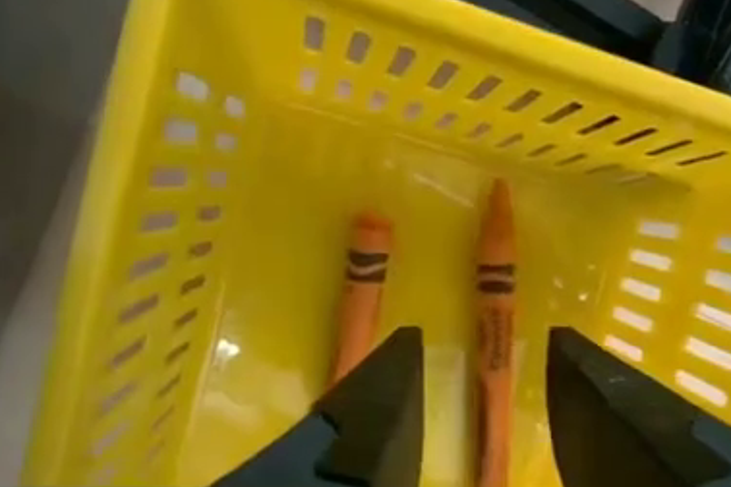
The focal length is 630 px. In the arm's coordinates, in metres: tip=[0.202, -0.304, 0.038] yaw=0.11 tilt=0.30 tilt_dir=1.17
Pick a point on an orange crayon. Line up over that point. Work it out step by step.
Orange crayon: pixel (496, 244)
Where the gripper would land: (458, 317)
Gap right in the picture ≈ 0.008 m
Gap up in the picture ≈ 0.017 m
Picture right, in the arm's axes = (cos(yaw), sin(yaw)) = (cos(0.11), sin(0.11)) = (0.994, 0.110)
Picture up, in the arm's axes = (-sin(yaw), cos(yaw)) = (-0.110, 0.994)
Move = gap right × picture right + gap up × picture up = 0.008 × (0.994, 0.110) + 0.017 × (-0.110, 0.994) = (0.006, 0.018) m
Target = tip + move = (0.202, -0.304) + (0.006, 0.018) = (0.208, -0.286) m
Distance to move = √(0.006² + 0.018²) = 0.019 m
Already lined up (within 0.02 m)? 0.019 < 0.02, so yes
